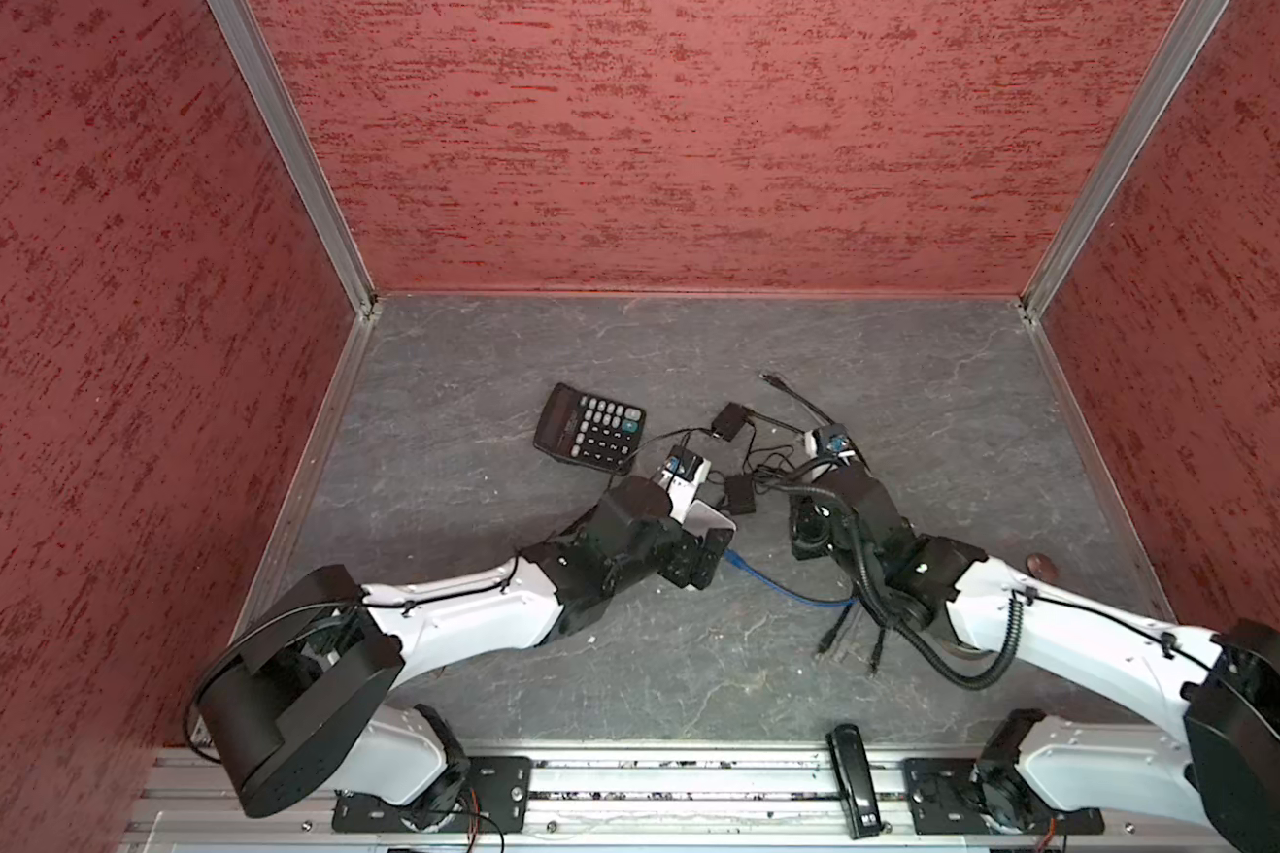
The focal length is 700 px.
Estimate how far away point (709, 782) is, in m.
0.771
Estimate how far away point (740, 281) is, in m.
1.260
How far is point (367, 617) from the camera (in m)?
0.474
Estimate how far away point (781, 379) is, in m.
1.110
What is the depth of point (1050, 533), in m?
0.961
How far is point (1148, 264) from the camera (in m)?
1.004
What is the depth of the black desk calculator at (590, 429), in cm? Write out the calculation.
Edge pixels: (578, 465), (601, 393)
Actual span ≈ 11.7 cm
Span in pixels = sqrt((601 - 578)^2 + (465 - 393)^2) = 76 px
Depth = focal length * actual span / span in pixels = 700 * 11.7 / 76 = 107.8 cm
